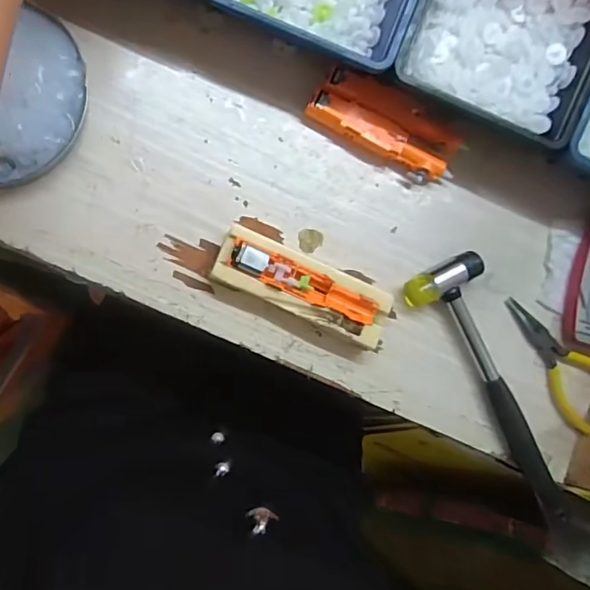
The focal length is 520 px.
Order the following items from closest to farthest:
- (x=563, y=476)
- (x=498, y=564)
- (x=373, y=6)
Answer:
(x=373, y=6) < (x=563, y=476) < (x=498, y=564)

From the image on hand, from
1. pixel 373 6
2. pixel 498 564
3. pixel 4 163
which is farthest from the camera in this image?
pixel 498 564

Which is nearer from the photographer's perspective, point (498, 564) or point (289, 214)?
point (289, 214)

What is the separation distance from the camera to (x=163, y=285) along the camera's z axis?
39.1 cm

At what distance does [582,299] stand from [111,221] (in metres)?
0.41

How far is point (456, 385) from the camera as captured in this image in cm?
44.6

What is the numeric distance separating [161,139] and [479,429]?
350mm

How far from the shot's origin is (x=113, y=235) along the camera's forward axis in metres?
0.38

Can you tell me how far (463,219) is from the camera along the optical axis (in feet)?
1.51

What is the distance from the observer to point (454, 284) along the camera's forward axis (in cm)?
43.0

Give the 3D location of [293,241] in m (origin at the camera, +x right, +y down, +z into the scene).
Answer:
(-0.004, -0.043, 0.419)

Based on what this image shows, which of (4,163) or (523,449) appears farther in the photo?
(523,449)

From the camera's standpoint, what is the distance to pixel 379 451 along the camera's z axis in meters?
1.01

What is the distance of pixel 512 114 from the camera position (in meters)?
0.42

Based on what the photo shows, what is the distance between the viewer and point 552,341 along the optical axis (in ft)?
1.52

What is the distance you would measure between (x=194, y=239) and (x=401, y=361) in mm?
194

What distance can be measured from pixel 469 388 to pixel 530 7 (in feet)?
0.99

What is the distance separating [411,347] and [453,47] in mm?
236

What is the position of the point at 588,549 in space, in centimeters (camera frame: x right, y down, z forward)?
(28.1, 25.0, 54.6)

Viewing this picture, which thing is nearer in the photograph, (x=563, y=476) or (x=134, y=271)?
(x=134, y=271)

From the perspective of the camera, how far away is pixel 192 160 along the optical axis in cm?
40.2

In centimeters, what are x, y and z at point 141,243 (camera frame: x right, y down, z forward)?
(-12.2, -4.0, 38.9)

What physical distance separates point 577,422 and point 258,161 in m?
0.35
